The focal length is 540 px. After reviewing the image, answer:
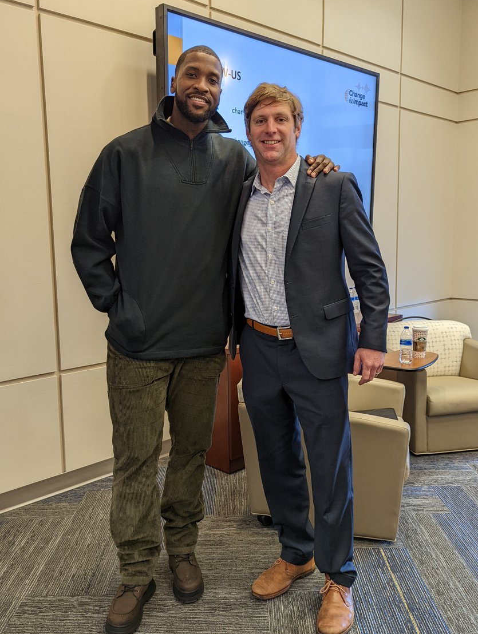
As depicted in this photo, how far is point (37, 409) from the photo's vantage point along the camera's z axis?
9.07 ft

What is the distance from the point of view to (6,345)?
2.62 m

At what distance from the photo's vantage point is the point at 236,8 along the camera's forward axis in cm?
332

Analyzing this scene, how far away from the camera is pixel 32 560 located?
2295 millimetres

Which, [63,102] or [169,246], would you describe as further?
[63,102]

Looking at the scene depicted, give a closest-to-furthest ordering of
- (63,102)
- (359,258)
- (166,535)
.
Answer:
(359,258)
(166,535)
(63,102)

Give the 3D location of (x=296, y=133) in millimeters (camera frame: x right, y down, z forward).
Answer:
(195, -618, 1809)

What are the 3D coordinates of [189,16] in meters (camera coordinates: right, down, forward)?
(-0.27, -1.61, 2.86)

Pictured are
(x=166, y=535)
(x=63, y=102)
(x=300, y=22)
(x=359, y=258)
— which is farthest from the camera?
(x=300, y=22)

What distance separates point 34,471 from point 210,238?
169cm

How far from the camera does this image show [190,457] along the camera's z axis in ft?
6.74

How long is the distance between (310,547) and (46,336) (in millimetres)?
1635

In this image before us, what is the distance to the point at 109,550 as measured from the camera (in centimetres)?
235

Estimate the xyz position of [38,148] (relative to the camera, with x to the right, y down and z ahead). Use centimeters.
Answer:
(-98, -83, 261)

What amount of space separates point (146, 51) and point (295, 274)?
1931mm

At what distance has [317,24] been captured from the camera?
12.6ft

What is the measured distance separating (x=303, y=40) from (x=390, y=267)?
6.62ft

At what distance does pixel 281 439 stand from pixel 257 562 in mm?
643

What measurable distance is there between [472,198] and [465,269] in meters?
0.70

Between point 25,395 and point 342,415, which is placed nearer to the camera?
point 342,415

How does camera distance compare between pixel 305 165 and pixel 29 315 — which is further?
pixel 29 315

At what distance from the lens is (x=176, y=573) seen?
6.74 feet

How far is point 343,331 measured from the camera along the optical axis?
1794mm
